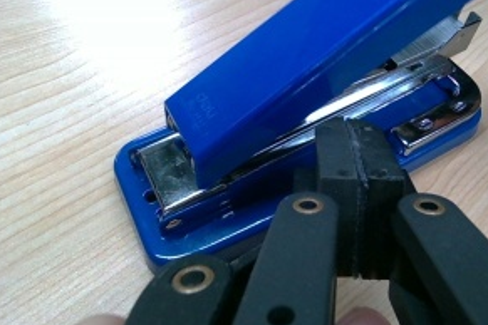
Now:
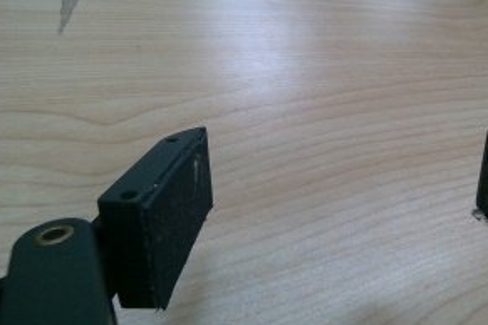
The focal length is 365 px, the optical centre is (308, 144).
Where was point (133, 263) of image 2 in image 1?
on the gripper
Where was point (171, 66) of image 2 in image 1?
out of view
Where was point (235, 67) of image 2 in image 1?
out of view
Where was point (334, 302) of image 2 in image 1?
out of view
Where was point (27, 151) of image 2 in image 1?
out of view
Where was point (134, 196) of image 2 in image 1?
on the gripper
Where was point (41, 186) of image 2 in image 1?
out of view
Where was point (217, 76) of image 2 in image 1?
out of view
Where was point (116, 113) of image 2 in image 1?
out of view
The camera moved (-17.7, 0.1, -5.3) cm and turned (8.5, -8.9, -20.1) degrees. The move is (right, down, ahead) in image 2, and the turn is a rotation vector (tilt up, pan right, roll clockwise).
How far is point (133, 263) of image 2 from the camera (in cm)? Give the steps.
Same point in image 1: it moves with the camera, so can't triangulate
Depth ≈ 6.5 cm
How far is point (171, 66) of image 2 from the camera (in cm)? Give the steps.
Same point in image 1: out of view, so can't triangulate
Depth ≈ 17.4 cm
